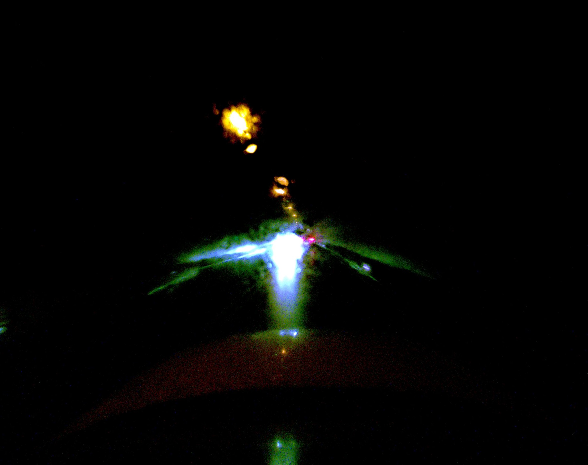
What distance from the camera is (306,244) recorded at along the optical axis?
29633 millimetres

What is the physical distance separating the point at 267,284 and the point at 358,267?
383 centimetres

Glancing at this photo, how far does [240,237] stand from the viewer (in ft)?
82.3

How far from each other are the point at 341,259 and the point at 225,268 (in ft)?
30.8

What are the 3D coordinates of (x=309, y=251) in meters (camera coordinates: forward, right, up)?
(29.54, 1.86, -2.23)

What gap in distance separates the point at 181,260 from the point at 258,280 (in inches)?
176

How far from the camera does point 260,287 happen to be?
24.9ft

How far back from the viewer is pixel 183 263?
15.3 feet

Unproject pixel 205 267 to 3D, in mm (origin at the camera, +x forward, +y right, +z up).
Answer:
(5938, -2055, -813)

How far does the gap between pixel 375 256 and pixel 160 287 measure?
418 inches

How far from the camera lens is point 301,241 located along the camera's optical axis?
97.3 feet

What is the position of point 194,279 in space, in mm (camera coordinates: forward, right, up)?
(5255, -2053, -953)

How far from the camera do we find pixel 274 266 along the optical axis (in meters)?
12.3

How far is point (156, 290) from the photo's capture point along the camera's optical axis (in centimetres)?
404

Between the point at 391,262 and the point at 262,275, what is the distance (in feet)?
17.4

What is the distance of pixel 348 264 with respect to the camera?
12279 millimetres

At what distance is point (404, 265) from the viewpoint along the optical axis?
29.0ft

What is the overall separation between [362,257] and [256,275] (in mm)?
7617
